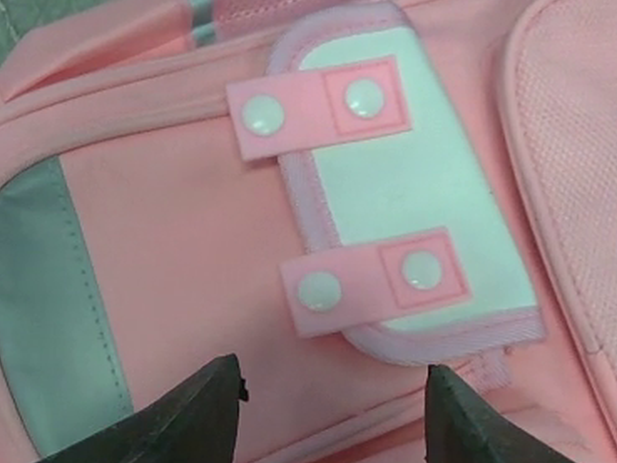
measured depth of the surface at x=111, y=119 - 21.4 cm.
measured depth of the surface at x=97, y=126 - 21.3 cm.
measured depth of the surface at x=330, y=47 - 21.8 cm.
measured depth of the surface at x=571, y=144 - 21.0 cm.
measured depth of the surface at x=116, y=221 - 20.7 cm.
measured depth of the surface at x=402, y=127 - 21.5 cm.
